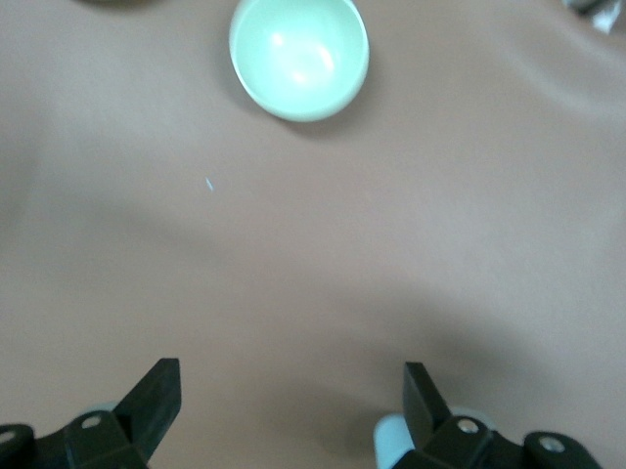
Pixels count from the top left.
The 3D distance between the pale green bowl @ (298, 57) and the point at (28, 171) comes to 13.0 inches.
Looking through the camera, the pale green bowl @ (298, 57) is about 16.2 inches away.
The distance separating the point at (556, 98) and the point at (146, 100) is roughly 18.6 inches.
The distance from the point at (157, 277) to the point at (66, 311) is 4.6 inches.
Measured in 3D, the distance from the point at (355, 358) to the point at (587, 411) is 12.4 inches.
